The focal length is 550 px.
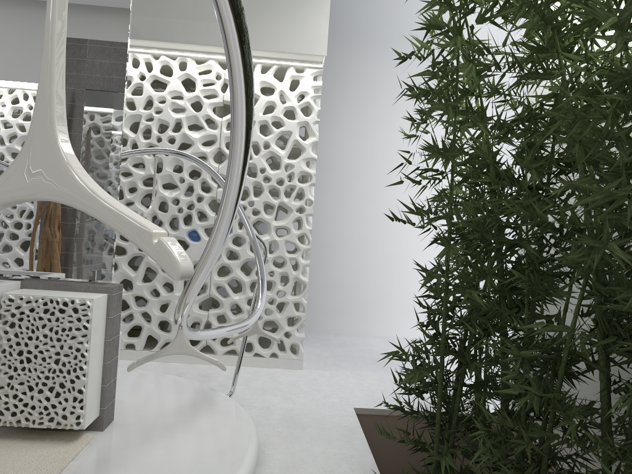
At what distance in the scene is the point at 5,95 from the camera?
3283 millimetres

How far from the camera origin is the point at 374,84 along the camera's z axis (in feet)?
26.1

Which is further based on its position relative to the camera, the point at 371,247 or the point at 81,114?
the point at 371,247

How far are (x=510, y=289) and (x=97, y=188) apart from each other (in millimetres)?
2753

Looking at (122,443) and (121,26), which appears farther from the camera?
(121,26)

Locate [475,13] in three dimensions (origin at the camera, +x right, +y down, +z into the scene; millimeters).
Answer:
(2345, -3280, 8046)

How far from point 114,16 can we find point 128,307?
3.94 metres

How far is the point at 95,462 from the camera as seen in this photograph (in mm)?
2784

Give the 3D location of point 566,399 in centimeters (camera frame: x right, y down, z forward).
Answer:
(143, 92, 312)

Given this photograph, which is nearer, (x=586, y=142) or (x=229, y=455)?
(x=586, y=142)

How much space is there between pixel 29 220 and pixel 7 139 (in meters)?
0.50

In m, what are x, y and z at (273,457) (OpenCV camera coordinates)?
(-0.26, 1.36, 3.38)

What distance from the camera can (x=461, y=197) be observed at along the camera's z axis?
138 inches

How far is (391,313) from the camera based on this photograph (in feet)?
26.2

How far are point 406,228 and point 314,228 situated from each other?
4.41 ft

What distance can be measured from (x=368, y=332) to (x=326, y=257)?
1251 mm

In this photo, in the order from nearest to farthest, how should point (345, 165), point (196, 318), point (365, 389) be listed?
point (365, 389)
point (196, 318)
point (345, 165)

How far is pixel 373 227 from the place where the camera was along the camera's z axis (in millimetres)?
7964

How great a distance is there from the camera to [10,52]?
328 cm

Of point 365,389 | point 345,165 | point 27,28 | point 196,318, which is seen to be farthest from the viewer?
point 345,165

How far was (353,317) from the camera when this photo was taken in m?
7.95

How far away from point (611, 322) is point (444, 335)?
923mm

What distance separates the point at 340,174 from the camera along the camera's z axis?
26.0 feet
